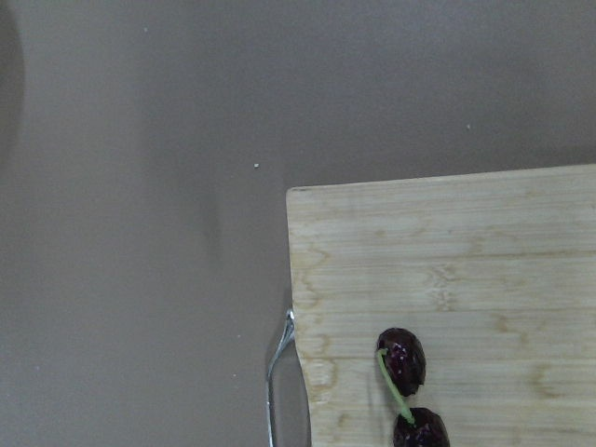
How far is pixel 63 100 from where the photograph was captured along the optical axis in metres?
0.251

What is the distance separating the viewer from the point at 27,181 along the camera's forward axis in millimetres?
257

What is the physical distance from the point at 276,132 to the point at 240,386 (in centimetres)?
14.1

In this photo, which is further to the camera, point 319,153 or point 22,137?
point 22,137

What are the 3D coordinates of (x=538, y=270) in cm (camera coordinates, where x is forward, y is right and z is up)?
(19.1, 10.6, -2.1)

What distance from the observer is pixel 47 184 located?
10.04 inches

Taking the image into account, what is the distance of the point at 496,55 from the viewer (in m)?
0.212

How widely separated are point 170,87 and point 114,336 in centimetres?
14.7

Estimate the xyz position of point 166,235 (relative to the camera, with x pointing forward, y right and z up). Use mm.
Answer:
(244, -75, -7)

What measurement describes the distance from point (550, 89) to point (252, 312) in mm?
188

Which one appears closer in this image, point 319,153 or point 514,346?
point 514,346

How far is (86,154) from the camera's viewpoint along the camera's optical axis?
9.85 inches

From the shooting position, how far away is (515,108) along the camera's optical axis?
0.211m

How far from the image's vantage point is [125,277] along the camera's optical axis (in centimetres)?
24.9

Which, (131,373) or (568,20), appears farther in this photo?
(131,373)

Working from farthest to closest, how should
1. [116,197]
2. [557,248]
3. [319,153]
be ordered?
[116,197], [319,153], [557,248]

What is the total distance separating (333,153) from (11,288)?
21.1cm

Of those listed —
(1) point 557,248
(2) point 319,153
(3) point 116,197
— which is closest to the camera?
(1) point 557,248

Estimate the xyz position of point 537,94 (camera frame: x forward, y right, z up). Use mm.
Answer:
(210, 116, 62)

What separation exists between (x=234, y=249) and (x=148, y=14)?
14.0 cm

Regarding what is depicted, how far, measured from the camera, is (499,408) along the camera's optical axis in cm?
19.3

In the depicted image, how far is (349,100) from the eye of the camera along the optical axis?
0.224 m

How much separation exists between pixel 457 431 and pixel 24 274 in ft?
0.836
